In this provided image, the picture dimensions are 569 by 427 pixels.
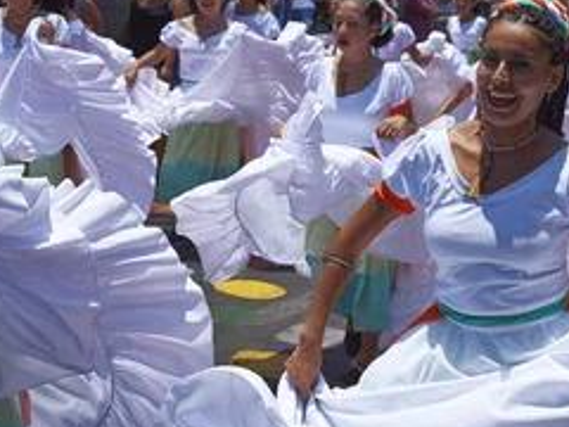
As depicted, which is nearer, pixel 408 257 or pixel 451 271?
pixel 451 271

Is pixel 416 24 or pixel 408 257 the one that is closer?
pixel 408 257

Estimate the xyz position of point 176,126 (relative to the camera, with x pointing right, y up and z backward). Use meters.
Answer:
(-0.70, 0.56, -9.55)

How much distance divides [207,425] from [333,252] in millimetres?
605

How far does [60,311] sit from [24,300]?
95 millimetres

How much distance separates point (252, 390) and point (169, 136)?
6340mm

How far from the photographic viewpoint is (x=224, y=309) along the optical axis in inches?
312

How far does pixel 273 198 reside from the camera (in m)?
6.77

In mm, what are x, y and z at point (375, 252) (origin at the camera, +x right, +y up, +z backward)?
(397, -171, -6515)

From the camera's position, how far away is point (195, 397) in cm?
356

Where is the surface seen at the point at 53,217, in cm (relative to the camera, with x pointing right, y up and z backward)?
(-60, -1, -384)

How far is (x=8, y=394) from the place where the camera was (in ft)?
12.8

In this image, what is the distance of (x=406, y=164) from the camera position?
3.91 meters

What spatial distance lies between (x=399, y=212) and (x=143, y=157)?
13.6ft

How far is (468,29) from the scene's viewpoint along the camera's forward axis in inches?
593

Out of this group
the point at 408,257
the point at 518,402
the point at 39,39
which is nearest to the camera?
the point at 518,402

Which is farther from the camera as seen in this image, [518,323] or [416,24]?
[416,24]

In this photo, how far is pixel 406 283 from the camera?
21.6 feet

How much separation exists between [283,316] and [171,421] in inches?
165

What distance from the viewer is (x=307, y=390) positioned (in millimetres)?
3623

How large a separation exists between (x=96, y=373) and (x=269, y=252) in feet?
9.03

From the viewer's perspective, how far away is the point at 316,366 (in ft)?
11.9

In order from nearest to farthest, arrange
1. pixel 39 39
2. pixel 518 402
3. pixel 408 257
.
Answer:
pixel 518 402, pixel 408 257, pixel 39 39
